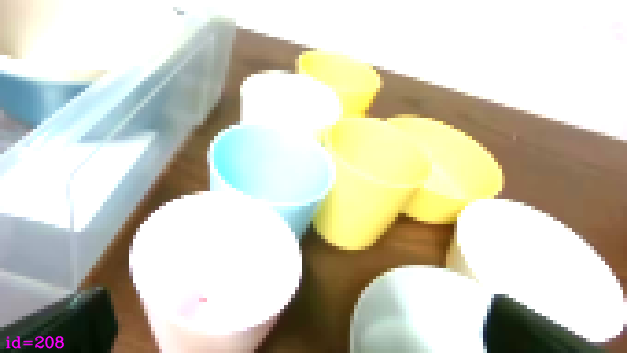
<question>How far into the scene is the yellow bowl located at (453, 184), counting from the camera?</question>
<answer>405 mm</answer>
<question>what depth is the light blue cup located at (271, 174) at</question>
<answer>277 mm</answer>
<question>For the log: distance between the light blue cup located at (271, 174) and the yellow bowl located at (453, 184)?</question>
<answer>216 mm</answer>
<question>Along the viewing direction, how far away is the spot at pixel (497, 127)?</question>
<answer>544 mm</answer>
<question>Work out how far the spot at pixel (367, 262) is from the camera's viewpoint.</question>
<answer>301 mm</answer>
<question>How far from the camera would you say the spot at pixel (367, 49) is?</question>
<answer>582 mm</answer>
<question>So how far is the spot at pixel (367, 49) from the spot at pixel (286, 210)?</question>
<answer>438 mm</answer>
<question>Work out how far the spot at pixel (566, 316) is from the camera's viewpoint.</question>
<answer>307 mm</answer>
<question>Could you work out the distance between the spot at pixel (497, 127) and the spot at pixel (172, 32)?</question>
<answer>466 mm</answer>
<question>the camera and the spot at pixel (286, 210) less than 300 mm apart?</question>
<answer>yep</answer>
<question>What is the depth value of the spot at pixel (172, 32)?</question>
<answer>218 mm</answer>
